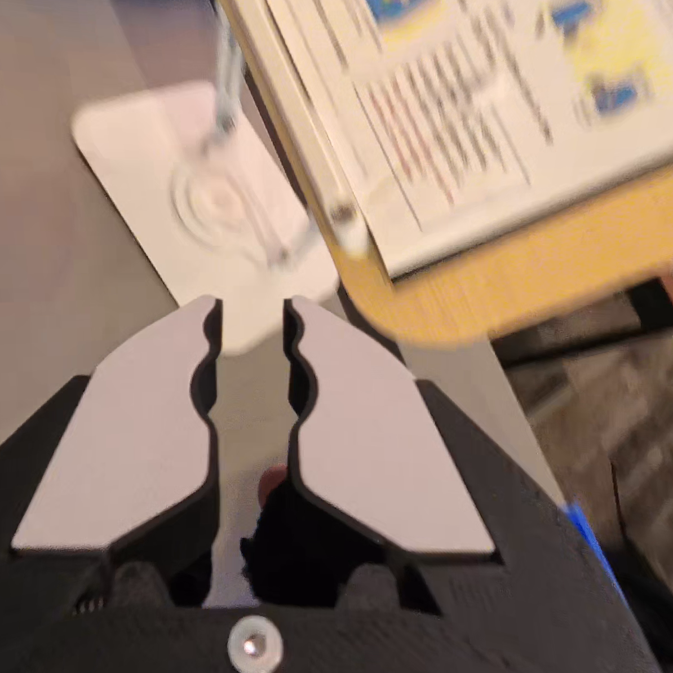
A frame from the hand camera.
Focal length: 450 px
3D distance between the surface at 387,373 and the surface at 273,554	0.279 metres
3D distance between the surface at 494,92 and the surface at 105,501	0.240 metres
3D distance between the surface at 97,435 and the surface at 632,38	0.269 metres
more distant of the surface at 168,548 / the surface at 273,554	The surface at 273,554
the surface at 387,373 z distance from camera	0.100 metres
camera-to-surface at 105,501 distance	0.064 metres
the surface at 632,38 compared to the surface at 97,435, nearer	The surface at 97,435
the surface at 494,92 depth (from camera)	0.228 metres
